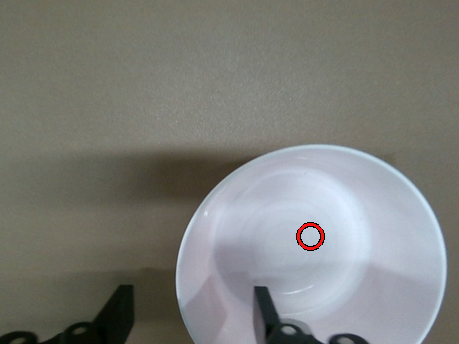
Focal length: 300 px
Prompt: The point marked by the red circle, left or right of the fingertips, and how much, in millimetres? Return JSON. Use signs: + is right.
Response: {"right_mm": 68}

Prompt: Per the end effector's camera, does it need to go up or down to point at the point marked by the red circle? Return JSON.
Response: {"result": "up"}

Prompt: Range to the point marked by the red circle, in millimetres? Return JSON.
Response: {"result_mm": 176}

